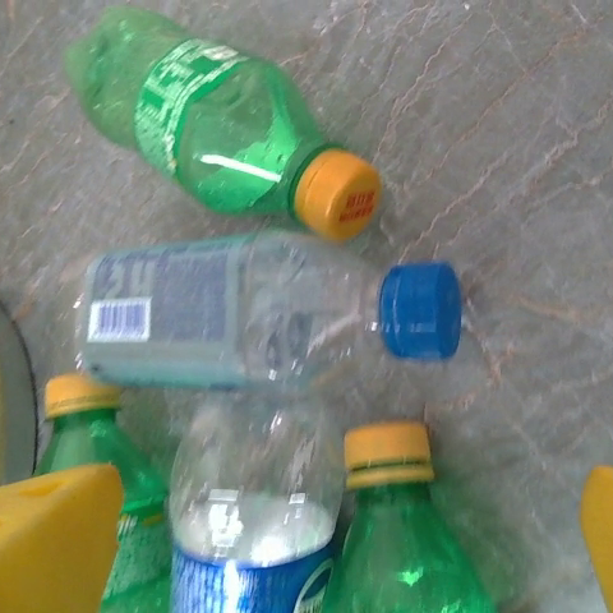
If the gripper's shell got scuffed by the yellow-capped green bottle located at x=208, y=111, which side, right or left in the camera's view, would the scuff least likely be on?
right
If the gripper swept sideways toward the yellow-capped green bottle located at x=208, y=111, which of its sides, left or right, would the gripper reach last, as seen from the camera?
left
